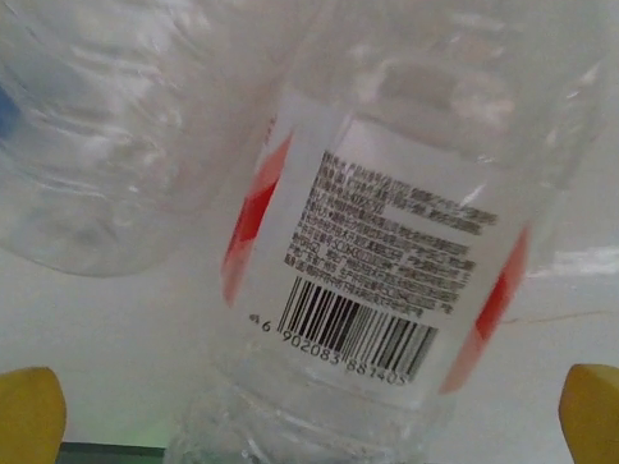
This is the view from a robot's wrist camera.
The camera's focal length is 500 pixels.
- If the aim is to nudge the red-and-white-labelled bottle located at <390, 244> so it ends up further from the blue-capped bottle located at <83, 116>, should the gripper contact the red-and-white-labelled bottle located at <390, 244> on its right or left side from the camera's perspective?
[a] left [b] right
- a
- If you slide a sheet of paper down over the printed photo from its top edge, which of the blue-capped bottle located at <83, 116> or the red-and-white-labelled bottle located at <390, 244> gets hidden first?
[a] the blue-capped bottle [b] the red-and-white-labelled bottle
- a
- A gripper sweeps horizontally across the image from the left edge to the right edge. Which does it pass first, the red-and-white-labelled bottle located at <390, 244> or the blue-capped bottle located at <83, 116>?
[a] the red-and-white-labelled bottle [b] the blue-capped bottle
- b
